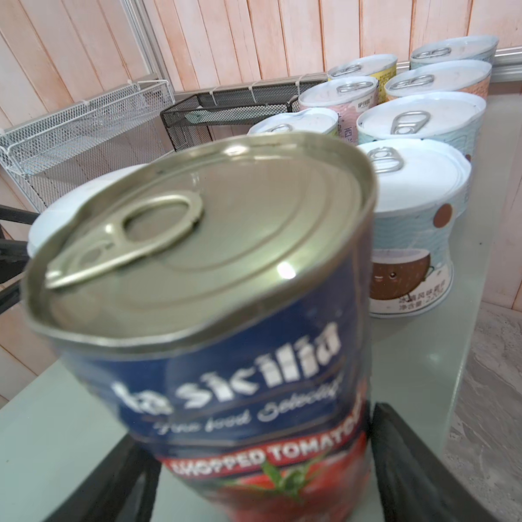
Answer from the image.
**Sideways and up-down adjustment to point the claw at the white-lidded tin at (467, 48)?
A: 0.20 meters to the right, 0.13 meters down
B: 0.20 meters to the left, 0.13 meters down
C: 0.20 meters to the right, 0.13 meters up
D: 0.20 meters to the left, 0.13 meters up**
C: 0.20 meters to the right, 0.13 meters up

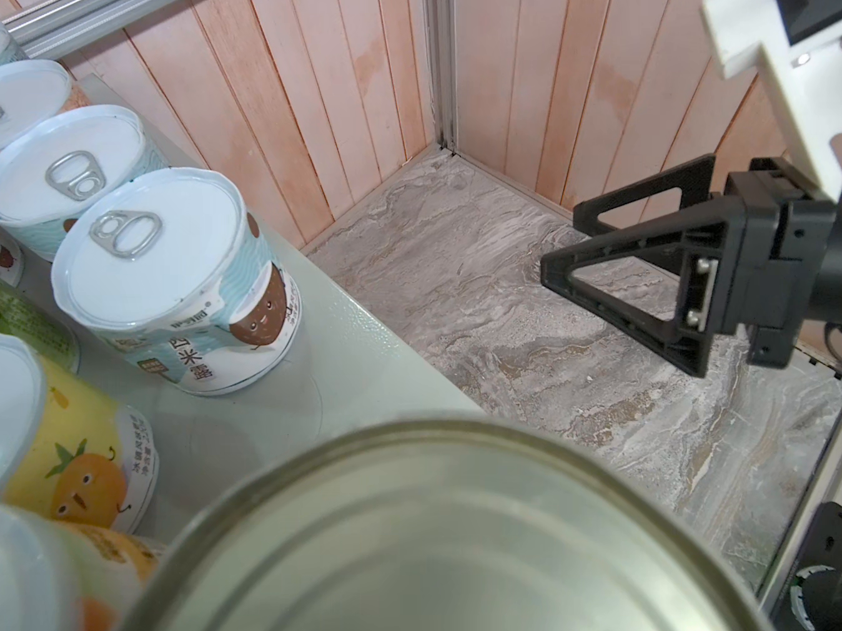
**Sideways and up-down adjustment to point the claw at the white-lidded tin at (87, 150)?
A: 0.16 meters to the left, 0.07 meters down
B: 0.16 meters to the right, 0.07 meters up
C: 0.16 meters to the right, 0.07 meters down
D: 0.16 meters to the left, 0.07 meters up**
D: 0.16 meters to the left, 0.07 meters up

